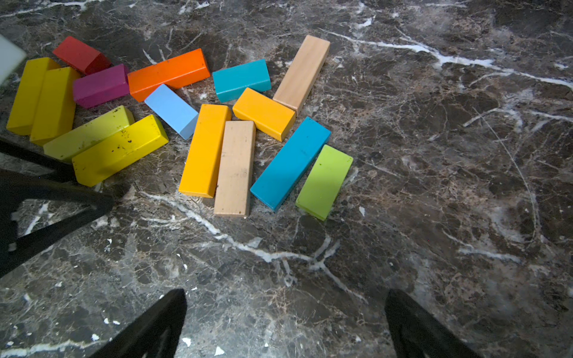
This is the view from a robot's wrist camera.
> am I lined up on the green block at <324, 181> to within 21 mm
[1] No [2] Yes
1
> Which gripper-frame move puts the fingers right at the speckled yellow block at <121, 148>?
[1] 167 mm left, 26 mm down, 135 mm forward [2] 167 mm left, 26 mm up, 135 mm forward [3] 167 mm right, 26 mm up, 135 mm forward [4] 167 mm right, 26 mm down, 135 mm forward
2
> Can you tell how far the green block at <324, 181> is from the camera?
[1] 182 mm [2] 357 mm [3] 1373 mm [4] 700 mm
1
